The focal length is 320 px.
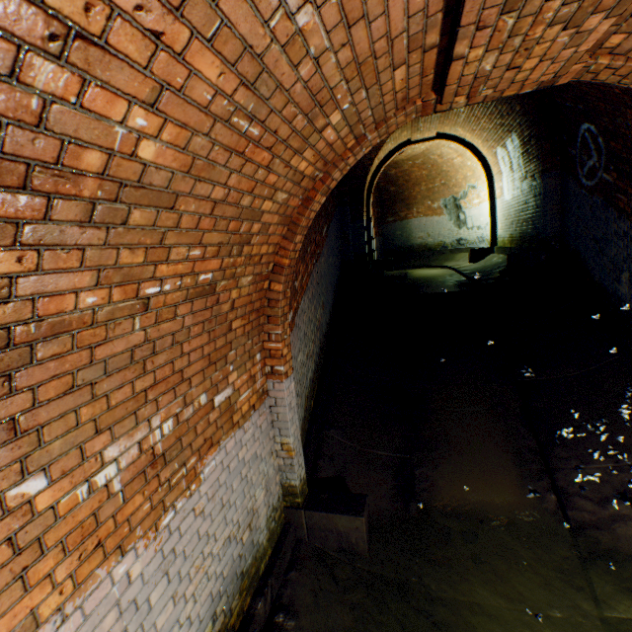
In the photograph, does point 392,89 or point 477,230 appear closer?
point 392,89

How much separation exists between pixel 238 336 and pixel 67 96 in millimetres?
2078

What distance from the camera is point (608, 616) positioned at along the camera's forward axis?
2939 mm

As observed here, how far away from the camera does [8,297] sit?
41.0 inches

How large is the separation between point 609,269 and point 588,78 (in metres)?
3.85

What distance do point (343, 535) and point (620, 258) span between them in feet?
18.0

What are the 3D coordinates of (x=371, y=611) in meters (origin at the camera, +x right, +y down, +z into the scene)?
(0.56, 2.98, 3.19)

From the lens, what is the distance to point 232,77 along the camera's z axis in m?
1.25

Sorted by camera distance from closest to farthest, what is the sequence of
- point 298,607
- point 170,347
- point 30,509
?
point 30,509 < point 170,347 < point 298,607

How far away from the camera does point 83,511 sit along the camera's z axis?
4.90ft

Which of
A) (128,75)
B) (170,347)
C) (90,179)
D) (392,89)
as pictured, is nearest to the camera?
(128,75)

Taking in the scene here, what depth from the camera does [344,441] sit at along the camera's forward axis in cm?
475

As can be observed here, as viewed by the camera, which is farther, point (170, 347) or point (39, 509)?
point (170, 347)

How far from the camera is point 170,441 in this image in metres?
2.04

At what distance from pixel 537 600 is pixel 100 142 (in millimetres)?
5037

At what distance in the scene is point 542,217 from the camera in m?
6.79

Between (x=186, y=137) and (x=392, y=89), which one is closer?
(x=186, y=137)

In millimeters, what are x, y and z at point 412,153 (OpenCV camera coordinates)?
(3925, -6623, 12883)

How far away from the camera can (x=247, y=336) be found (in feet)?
9.73

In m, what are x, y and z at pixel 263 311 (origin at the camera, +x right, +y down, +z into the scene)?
(-0.54, -0.05, 3.23)

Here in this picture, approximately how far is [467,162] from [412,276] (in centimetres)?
502

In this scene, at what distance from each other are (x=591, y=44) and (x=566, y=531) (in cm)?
454

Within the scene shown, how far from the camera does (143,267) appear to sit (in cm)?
154
